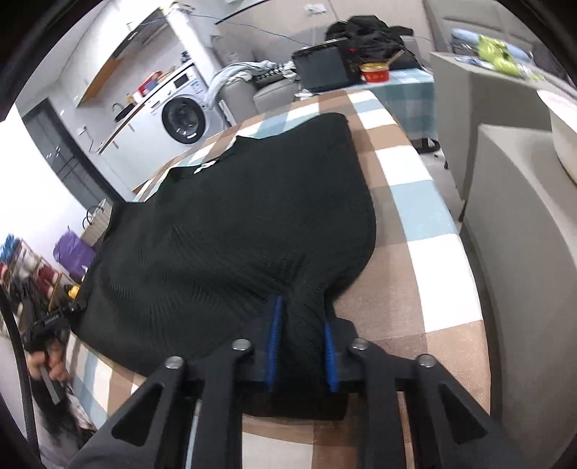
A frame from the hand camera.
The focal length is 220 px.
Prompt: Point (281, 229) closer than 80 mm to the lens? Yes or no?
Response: No.

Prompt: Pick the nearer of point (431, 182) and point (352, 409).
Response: I'd say point (352, 409).

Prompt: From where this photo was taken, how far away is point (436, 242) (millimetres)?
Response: 136 mm, roughly.

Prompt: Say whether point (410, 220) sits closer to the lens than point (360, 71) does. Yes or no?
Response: Yes.

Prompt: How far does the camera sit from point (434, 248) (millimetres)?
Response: The depth is 135 mm.

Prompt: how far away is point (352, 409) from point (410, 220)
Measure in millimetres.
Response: About 138 mm, straight-line.

